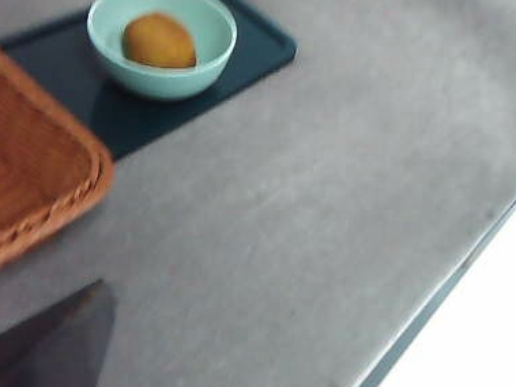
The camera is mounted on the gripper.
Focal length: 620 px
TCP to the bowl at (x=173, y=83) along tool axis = 39.9 centimetres.
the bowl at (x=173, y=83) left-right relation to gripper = Left.
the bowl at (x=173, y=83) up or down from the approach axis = Down.
